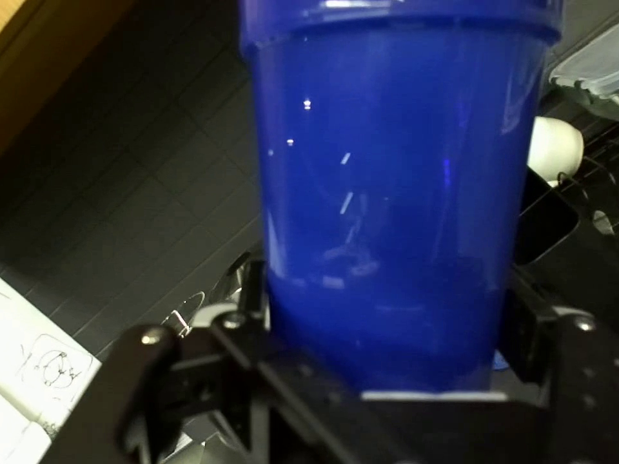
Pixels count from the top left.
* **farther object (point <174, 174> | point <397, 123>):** point <174, 174>
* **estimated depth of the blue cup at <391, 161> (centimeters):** 10.3
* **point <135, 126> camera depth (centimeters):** 62.6
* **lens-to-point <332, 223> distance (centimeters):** 11.1
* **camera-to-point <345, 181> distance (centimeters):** 10.6
